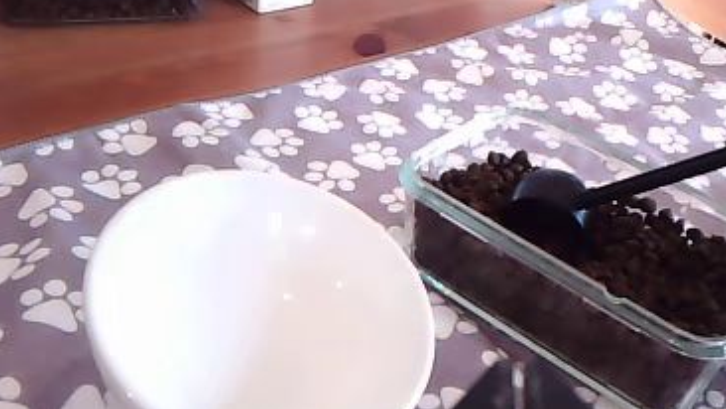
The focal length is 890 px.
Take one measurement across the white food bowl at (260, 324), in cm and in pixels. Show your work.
Real size ≈ 12.0 cm
Edges: (105, 382), (432, 342)
Size in the image = sqrt((432 - 105)^2 + (382 - 342)^2) = 329 px
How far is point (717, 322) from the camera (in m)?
0.409
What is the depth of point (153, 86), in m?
0.581
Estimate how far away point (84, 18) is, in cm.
62.6
